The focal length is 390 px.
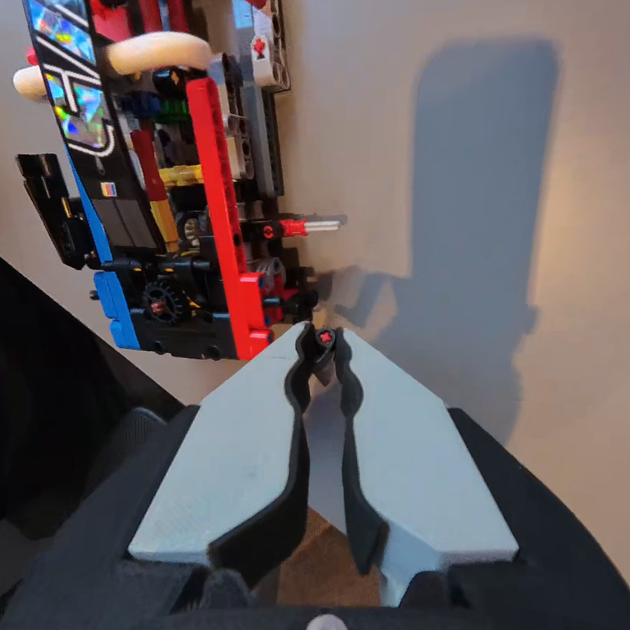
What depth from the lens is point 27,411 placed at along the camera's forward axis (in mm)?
366

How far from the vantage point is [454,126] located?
0.161m

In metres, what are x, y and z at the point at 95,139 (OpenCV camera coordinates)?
(-0.071, -0.055, 0.141)

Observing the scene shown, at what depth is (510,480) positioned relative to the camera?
0.236ft

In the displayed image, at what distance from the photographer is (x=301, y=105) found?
181 millimetres

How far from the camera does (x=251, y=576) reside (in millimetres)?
64

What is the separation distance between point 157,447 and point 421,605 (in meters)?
0.059

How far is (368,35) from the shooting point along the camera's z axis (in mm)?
165

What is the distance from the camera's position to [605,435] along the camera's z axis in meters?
0.168

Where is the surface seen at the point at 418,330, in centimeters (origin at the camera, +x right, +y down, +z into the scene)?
(5.0, 1.0, 18.8)

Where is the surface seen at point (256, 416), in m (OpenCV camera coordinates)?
(-0.014, 0.025, 0.090)

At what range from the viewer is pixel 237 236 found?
161mm

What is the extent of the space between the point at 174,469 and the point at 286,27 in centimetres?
17.5

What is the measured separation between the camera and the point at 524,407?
7.04 inches
